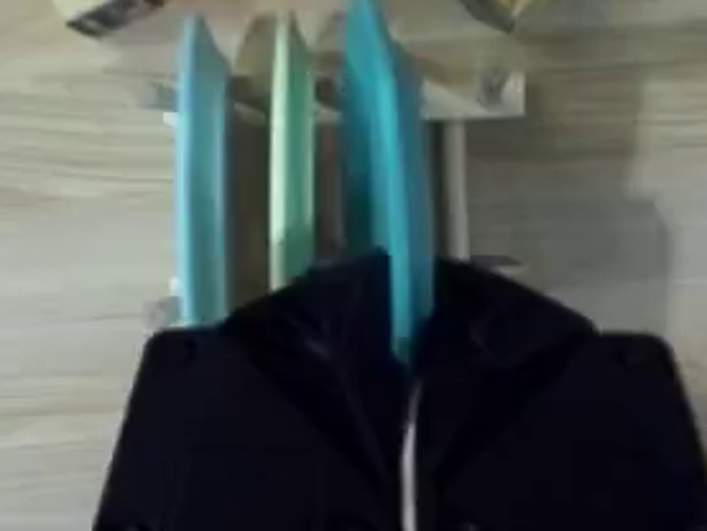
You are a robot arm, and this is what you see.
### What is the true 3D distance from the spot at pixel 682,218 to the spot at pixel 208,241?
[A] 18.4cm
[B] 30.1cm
A

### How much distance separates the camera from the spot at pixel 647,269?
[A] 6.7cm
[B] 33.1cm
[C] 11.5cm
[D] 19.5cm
B

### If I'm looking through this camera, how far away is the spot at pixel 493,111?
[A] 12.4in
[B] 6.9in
A

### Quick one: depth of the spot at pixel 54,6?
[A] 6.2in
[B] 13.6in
B

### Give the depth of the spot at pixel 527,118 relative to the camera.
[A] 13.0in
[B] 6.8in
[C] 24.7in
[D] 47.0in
A

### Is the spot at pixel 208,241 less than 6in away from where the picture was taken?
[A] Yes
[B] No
B

